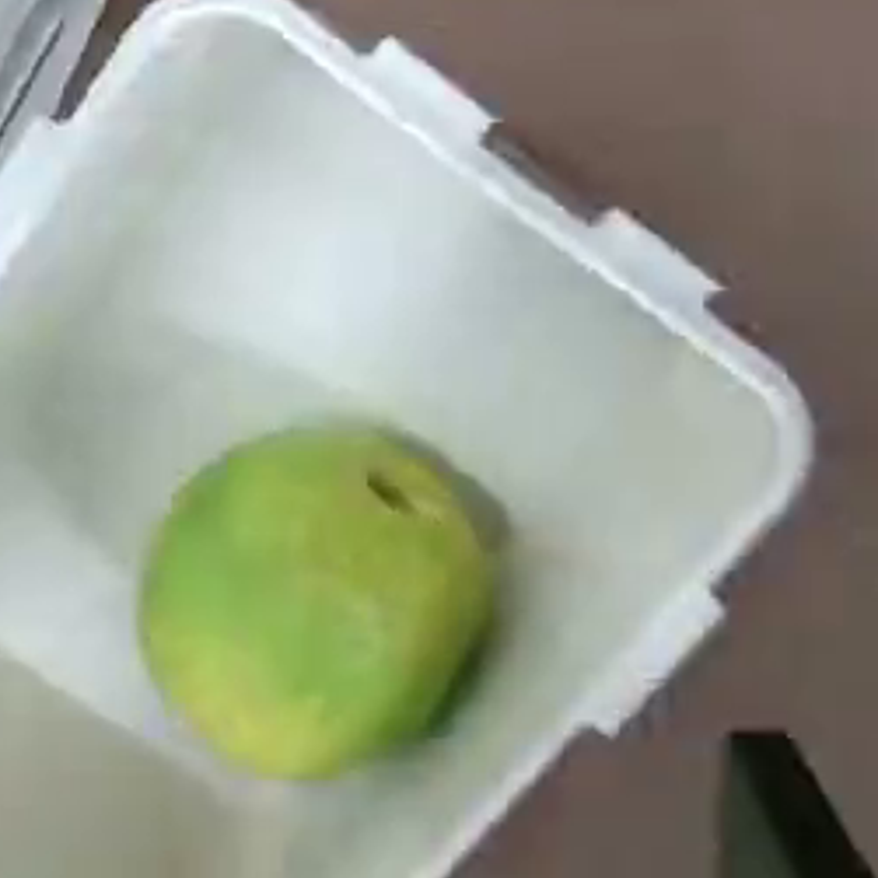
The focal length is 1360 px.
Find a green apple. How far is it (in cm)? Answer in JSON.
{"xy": [320, 571], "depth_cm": 28.6}
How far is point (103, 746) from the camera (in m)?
0.38
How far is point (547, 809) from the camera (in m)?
0.39
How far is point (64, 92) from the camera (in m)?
0.34
